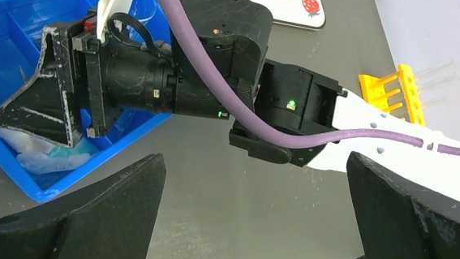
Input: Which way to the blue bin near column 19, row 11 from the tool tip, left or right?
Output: Left.
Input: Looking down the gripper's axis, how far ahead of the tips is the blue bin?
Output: 22.8 cm.
